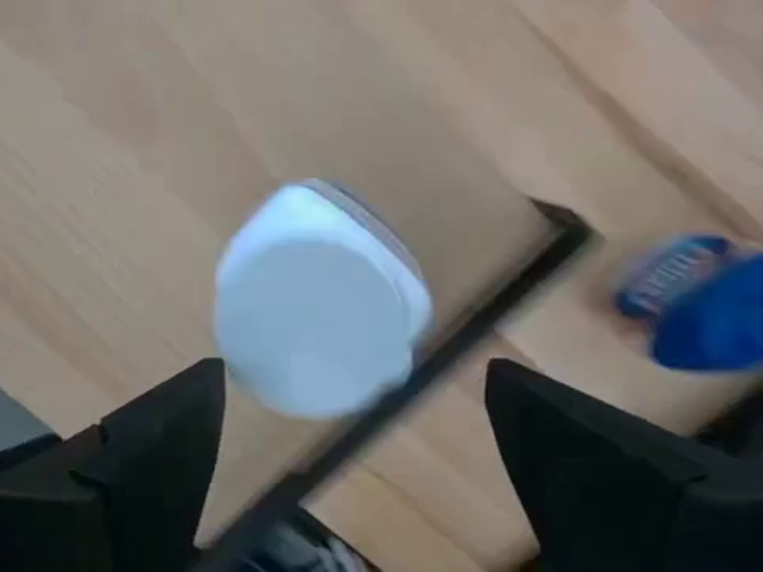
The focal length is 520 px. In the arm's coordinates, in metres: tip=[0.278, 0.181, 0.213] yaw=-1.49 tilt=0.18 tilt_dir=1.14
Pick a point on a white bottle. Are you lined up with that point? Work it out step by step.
White bottle: pixel (321, 304)
Spot straight below the gripper: (363, 377)
Offset right in the picture: about -0.008 m
Offset up in the picture: about 0.019 m
Picture right, in the arm's axes = (cos(yaw), sin(yaw)) = (cos(-1.49), sin(-1.49)) = (0.081, -0.997)
Picture up, in the arm's axes = (-sin(yaw), cos(yaw)) = (0.997, 0.081)
Move = offset right * picture right + offset up * picture up = -0.008 * (0.081, -0.997) + 0.019 * (0.997, 0.081) = (0.018, 0.010) m
Target = tip + move = (0.278, 0.181) + (0.018, 0.010) = (0.296, 0.191) m
Distance to move = sqrt(0.018^2 + 0.010^2) = 0.021 m
Lined up (within 0.02 m)? 0.021 >= 0.02, so no
